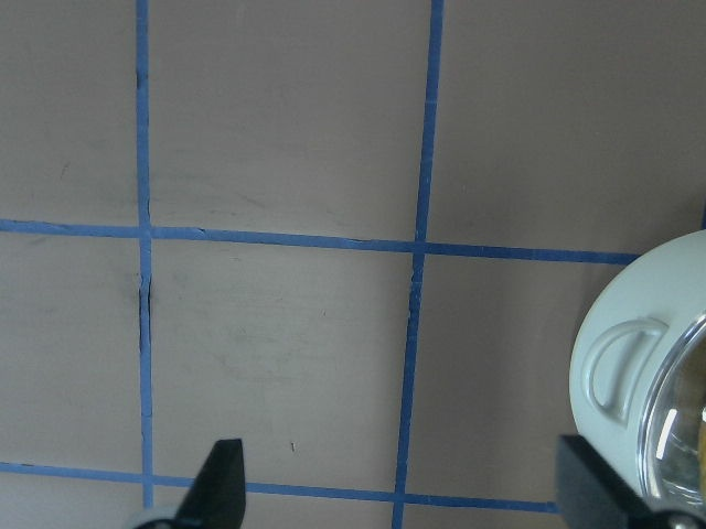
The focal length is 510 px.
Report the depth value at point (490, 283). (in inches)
17.4 inches or so.
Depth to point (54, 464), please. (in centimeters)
The depth is 48.7 centimeters.
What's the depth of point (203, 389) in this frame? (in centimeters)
Somewhere near 46.9 centimeters.
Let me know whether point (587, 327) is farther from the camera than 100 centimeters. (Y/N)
N.
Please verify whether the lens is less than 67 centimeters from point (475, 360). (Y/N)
Y.
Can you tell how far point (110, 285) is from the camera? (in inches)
18.0 inches, roughly.
